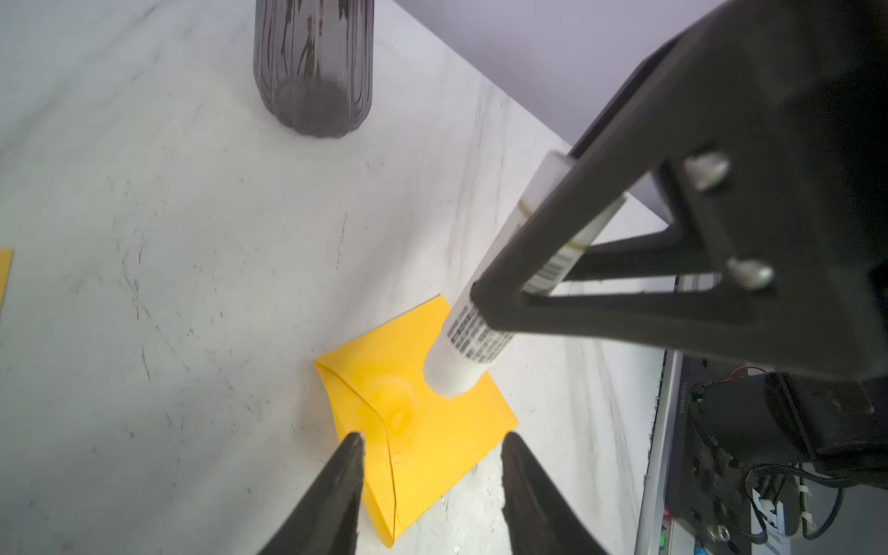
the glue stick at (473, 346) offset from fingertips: right: 1.4cm, up: 1.4cm, forward: 2.8cm
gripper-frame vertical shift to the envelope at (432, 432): down: 9.9cm
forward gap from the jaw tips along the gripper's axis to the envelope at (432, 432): 8.2cm
